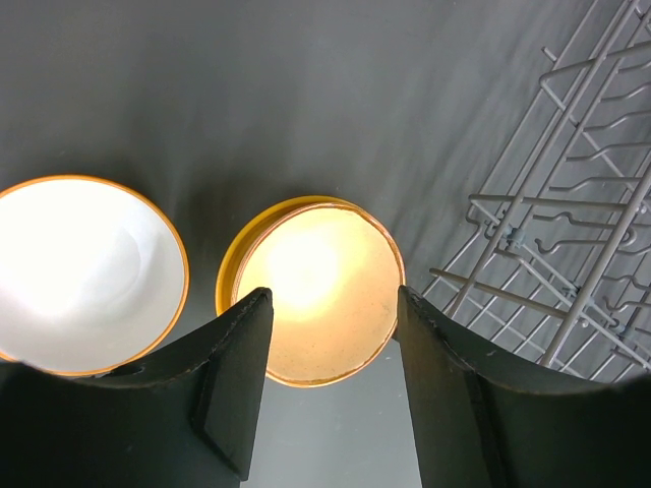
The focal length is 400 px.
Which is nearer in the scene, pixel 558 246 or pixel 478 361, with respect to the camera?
pixel 478 361

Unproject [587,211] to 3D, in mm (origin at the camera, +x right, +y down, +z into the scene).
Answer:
(258, -33, 396)

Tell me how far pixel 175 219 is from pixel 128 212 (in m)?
0.043

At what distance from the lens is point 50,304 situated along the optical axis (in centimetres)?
23.4

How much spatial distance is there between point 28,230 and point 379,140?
0.239 m

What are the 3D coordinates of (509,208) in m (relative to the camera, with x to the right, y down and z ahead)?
(0.162, -0.033, 0.360)

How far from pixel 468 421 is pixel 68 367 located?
0.224 meters

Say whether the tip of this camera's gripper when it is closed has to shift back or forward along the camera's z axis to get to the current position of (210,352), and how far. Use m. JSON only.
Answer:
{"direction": "back", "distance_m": 0.063}

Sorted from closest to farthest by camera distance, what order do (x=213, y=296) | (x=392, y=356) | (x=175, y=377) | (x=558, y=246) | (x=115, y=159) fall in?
(x=175, y=377)
(x=115, y=159)
(x=213, y=296)
(x=392, y=356)
(x=558, y=246)

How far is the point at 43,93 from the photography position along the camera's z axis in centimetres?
23.8

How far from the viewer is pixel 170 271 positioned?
0.773ft

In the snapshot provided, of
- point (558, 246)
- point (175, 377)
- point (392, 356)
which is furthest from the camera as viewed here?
point (558, 246)

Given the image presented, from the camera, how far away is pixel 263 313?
5.30 inches

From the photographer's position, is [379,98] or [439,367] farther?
[379,98]

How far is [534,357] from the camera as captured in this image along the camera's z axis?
40.1 centimetres

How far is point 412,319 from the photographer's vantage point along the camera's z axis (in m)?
0.118

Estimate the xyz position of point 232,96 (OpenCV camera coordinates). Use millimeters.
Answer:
(-67, -102, 272)

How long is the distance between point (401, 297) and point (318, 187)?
178 millimetres

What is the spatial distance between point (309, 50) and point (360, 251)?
0.150 metres

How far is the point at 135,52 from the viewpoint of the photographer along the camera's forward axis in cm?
25.0

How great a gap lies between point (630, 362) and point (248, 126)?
0.487 m

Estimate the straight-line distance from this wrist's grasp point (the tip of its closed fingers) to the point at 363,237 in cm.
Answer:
10.9

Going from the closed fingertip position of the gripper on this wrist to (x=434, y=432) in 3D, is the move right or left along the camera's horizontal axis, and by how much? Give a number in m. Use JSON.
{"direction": "right", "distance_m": 0.024}

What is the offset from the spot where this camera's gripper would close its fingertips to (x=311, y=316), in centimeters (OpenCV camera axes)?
(-1.5, 3.3, 14.0)

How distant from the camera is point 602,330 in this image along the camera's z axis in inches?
14.79

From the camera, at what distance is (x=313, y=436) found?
33.5 centimetres

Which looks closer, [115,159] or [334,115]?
[115,159]
